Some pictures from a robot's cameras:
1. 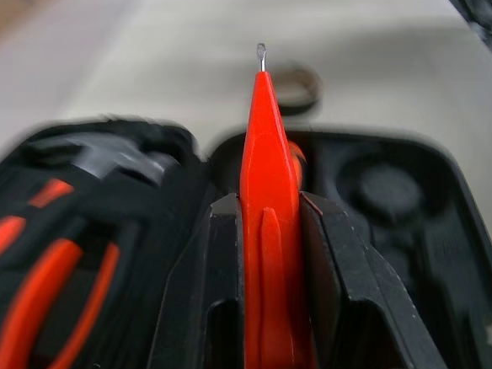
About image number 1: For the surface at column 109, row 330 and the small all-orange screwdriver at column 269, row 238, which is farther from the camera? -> Of the surface at column 109, row 330 and the small all-orange screwdriver at column 269, row 238, the one with the larger depth is the surface at column 109, row 330.
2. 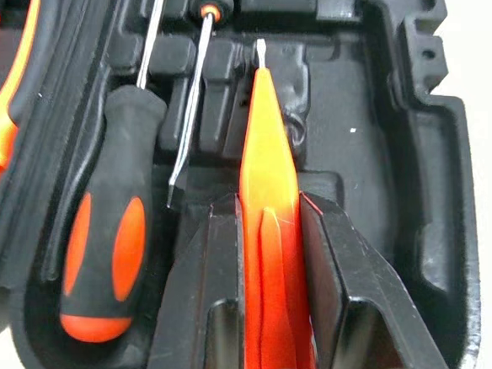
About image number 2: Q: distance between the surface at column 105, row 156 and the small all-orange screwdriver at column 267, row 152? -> The distance from the surface at column 105, row 156 to the small all-orange screwdriver at column 267, row 152 is 5.8 cm.
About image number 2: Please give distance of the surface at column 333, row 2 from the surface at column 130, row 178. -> Measured in 3D, the distance from the surface at column 333, row 2 to the surface at column 130, row 178 is 12.1 cm.
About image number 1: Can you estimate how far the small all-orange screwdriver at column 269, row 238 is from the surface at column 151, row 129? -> The direct distance between the surface at column 151, row 129 and the small all-orange screwdriver at column 269, row 238 works out to 16.9 cm.
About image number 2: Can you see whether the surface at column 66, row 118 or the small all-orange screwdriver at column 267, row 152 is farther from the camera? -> When the surface at column 66, row 118 and the small all-orange screwdriver at column 267, row 152 are compared by camera distance, the farther is the surface at column 66, row 118.
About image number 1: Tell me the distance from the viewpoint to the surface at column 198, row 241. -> The distance from the camera to the surface at column 198, row 241 is 7.2 cm.
